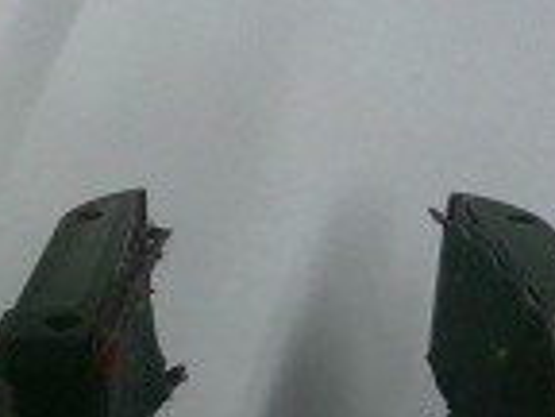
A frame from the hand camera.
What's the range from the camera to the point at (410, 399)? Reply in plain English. The estimated depth of the point at (410, 399) from the camera is 135 mm.
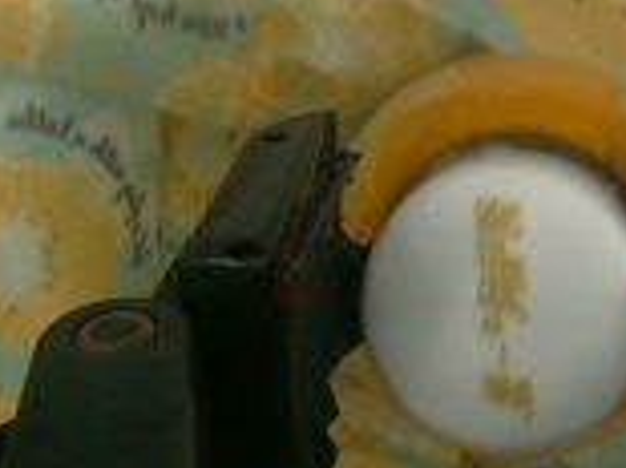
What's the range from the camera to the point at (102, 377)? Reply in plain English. The estimated depth of the point at (102, 377) from the camera is 70 mm.
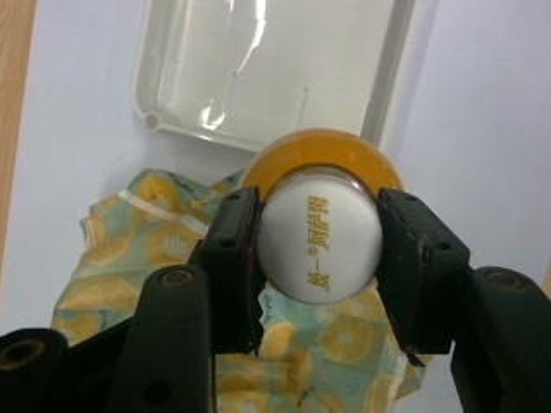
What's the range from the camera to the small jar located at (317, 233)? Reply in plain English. The estimated depth of the small jar located at (317, 233) from the camera is 91 mm.
